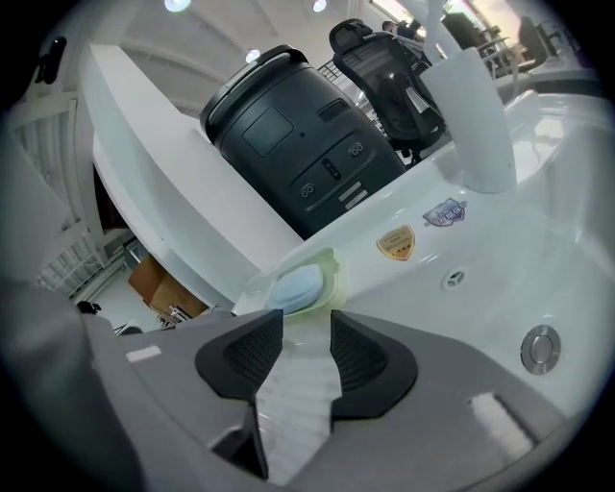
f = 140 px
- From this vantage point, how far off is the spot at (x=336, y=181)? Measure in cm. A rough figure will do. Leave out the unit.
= 48
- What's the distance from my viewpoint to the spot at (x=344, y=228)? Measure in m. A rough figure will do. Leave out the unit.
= 0.19
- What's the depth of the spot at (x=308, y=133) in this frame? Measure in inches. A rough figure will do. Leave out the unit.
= 17
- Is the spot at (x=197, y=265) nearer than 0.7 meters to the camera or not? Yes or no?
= Yes.
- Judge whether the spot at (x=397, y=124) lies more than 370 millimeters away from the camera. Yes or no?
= Yes.
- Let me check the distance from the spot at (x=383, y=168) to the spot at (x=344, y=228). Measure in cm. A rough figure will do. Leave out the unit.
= 44
